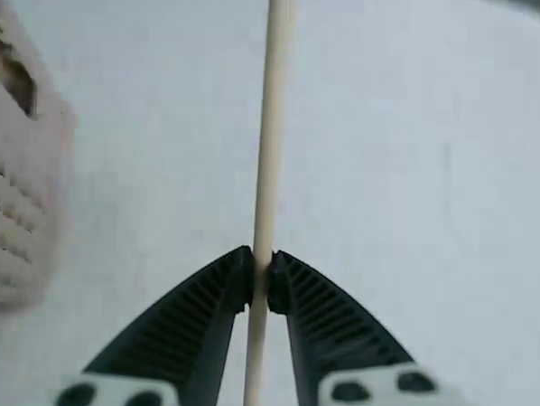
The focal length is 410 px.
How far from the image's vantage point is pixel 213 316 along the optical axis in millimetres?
100

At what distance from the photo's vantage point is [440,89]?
373 millimetres

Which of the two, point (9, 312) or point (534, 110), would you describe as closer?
point (9, 312)

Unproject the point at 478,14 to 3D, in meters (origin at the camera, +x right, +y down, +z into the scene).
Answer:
(0.208, -0.188, 0.407)

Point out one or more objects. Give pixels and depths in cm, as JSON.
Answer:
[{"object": "pale wooden chopstick", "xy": [276, 118], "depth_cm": 11.8}]

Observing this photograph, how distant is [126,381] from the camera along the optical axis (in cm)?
7.9

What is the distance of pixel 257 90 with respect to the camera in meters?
0.34

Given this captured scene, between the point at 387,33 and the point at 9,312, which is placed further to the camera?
the point at 387,33

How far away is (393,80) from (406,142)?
0.200ft

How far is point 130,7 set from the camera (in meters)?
0.34

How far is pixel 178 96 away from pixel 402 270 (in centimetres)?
22.3

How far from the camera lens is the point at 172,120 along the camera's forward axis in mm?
319

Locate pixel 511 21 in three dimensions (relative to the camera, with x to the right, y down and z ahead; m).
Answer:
(0.245, -0.184, 0.412)

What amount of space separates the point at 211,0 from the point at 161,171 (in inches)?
6.53

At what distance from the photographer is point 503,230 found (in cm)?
34.5

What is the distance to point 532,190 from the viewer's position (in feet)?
1.19

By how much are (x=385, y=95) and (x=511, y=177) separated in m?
0.13
